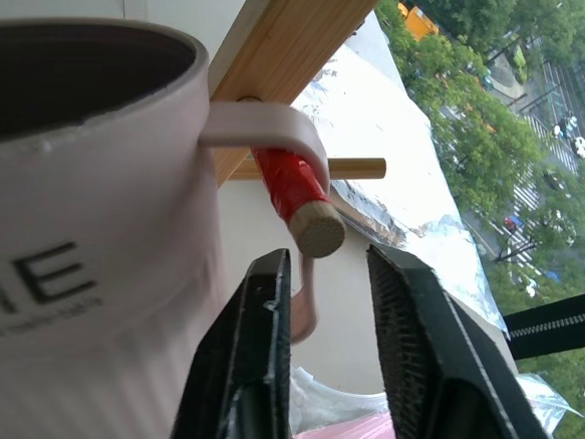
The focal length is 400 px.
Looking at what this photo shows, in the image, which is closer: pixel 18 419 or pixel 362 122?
pixel 18 419

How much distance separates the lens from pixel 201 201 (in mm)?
86

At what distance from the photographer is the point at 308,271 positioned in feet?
0.340

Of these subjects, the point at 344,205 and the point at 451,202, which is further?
the point at 451,202

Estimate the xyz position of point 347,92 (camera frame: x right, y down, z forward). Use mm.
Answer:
(59, -137, 425)

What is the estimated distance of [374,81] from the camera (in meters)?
0.485

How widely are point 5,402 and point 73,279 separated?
39mm

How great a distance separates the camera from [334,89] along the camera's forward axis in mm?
411

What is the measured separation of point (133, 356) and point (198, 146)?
5.0 centimetres

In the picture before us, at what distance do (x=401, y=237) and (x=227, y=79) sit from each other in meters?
0.275

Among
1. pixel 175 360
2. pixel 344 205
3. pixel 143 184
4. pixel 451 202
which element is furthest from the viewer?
pixel 451 202

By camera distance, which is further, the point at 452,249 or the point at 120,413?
the point at 452,249

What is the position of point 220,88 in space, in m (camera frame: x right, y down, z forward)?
(-0.022, -0.039, 0.118)

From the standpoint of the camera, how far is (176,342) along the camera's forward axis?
0.095m

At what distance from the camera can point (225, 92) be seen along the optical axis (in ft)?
0.388

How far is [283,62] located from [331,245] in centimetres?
6.2

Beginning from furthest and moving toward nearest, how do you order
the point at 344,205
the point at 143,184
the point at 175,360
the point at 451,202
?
the point at 451,202
the point at 344,205
the point at 175,360
the point at 143,184

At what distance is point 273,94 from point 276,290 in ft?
0.218

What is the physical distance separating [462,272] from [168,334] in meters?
0.377

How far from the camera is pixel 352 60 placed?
0.480m

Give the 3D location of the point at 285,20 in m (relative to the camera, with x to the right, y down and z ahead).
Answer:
(-0.002, -0.052, 0.101)

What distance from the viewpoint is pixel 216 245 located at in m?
0.101

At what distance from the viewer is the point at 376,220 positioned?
34.6 cm
